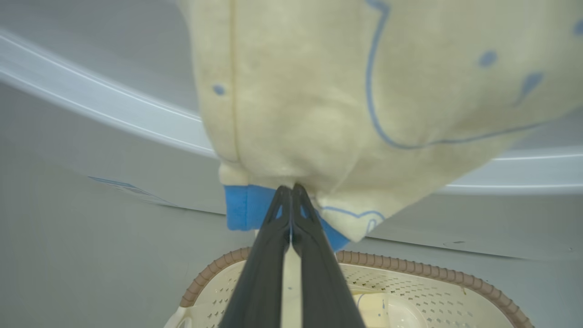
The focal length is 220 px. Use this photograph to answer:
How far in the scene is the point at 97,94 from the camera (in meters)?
0.115

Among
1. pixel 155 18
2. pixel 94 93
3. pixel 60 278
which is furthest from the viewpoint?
pixel 60 278

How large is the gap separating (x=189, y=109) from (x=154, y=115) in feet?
0.066

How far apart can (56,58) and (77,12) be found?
1.52 inches

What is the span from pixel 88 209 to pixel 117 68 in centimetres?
36.5

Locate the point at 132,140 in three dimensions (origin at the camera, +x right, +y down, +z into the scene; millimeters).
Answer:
(-98, -11, 134)

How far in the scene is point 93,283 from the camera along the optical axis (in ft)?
1.026

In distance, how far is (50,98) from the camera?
4.21 inches

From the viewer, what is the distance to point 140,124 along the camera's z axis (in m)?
0.125

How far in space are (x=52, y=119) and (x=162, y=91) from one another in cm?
7.5

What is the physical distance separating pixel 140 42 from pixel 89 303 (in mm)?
406

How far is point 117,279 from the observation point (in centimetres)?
31.5

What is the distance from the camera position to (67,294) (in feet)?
1.001

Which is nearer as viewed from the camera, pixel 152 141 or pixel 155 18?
pixel 155 18

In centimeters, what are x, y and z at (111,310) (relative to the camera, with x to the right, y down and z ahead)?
(-25.7, 21.9, 30.0)

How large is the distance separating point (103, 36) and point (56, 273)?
424 millimetres

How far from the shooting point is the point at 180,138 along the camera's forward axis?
0.437 ft

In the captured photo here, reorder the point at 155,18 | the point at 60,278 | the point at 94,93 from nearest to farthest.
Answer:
the point at 155,18 → the point at 94,93 → the point at 60,278

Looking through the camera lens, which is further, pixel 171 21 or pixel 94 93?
pixel 94 93

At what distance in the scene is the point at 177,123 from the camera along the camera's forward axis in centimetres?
13.1

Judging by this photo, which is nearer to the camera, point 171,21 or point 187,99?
point 171,21

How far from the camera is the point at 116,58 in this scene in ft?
0.338

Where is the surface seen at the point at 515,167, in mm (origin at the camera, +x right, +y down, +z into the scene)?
(120, 5, 113)
